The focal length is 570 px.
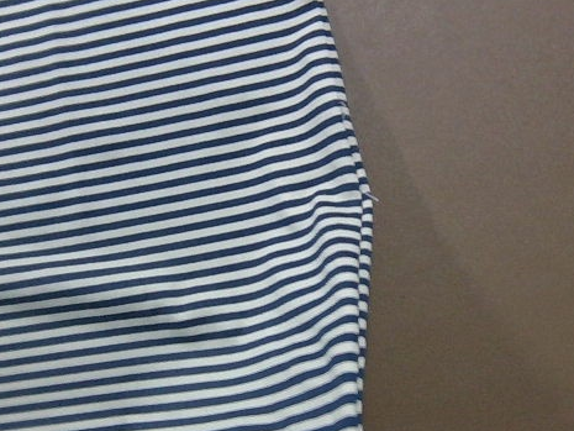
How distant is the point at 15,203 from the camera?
0.727ft

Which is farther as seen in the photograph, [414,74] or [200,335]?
[414,74]

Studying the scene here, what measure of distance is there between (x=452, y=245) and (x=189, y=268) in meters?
0.100

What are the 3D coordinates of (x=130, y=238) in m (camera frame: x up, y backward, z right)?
(-0.009, -0.214, -0.058)

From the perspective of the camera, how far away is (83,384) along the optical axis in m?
0.204

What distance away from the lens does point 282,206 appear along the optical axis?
0.209 metres

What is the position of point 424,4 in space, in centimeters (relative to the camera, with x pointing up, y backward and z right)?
(8.3, -22.8, 5.4)

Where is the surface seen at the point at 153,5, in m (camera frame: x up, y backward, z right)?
(0.082, -0.229, -0.052)

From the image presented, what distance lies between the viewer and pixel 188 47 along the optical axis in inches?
8.84

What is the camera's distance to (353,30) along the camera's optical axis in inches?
9.07

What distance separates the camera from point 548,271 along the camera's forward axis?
0.213 meters

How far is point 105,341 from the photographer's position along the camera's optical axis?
206mm

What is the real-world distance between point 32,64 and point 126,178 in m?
0.060

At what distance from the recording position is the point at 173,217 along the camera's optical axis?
215 millimetres

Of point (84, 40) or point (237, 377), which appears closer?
point (237, 377)

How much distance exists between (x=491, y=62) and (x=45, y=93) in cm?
17.4

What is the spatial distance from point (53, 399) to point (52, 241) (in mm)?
58

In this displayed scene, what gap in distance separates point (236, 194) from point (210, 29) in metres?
0.066

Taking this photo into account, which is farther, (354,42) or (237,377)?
(354,42)

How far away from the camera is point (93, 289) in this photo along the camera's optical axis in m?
0.207

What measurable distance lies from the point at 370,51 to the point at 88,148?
117 millimetres
